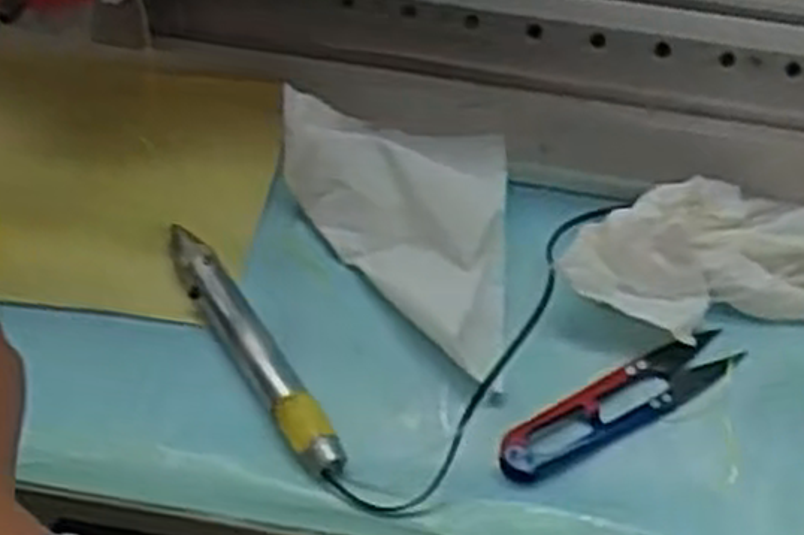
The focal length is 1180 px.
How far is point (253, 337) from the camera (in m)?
0.427
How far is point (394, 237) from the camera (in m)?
0.445
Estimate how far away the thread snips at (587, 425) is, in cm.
42.9
